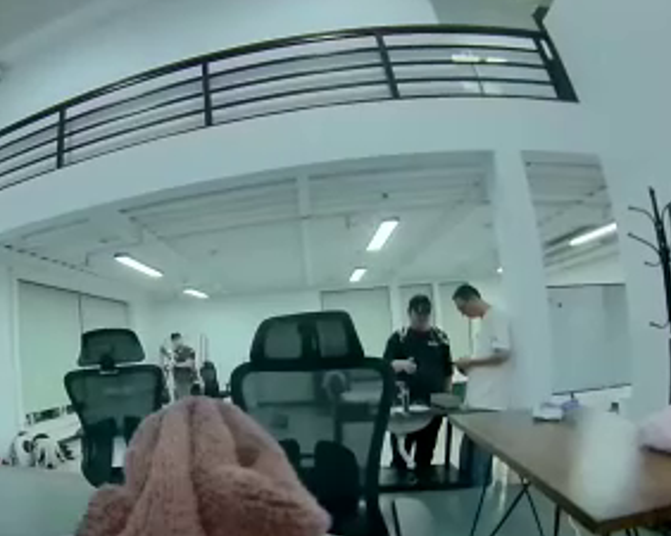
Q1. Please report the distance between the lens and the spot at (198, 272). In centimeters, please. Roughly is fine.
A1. approximately 502 centimeters

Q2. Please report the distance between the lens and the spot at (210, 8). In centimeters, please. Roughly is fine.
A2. approximately 320 centimeters

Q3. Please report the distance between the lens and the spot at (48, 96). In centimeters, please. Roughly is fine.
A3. approximately 290 centimeters

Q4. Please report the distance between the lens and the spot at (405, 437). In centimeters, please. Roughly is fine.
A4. approximately 251 centimeters

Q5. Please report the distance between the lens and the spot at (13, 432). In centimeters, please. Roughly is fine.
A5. approximately 283 centimeters

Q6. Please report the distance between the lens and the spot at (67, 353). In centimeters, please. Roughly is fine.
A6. approximately 427 centimeters

